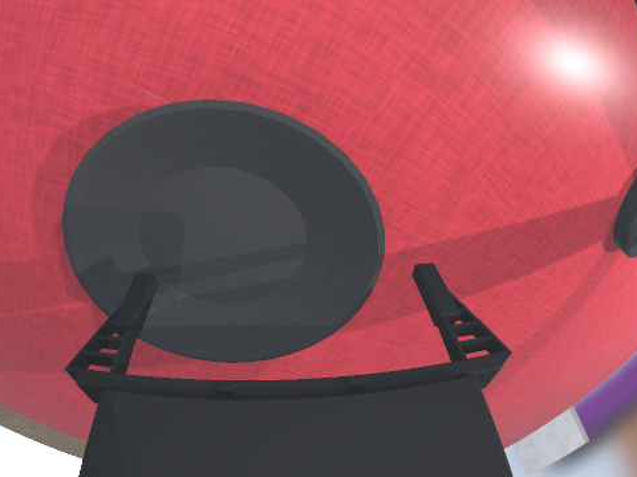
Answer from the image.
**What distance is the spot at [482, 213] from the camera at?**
16.3 centimetres

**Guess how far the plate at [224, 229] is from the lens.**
14.3 centimetres

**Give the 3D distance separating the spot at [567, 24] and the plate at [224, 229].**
20.0 centimetres

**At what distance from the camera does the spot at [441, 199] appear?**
15.4 centimetres

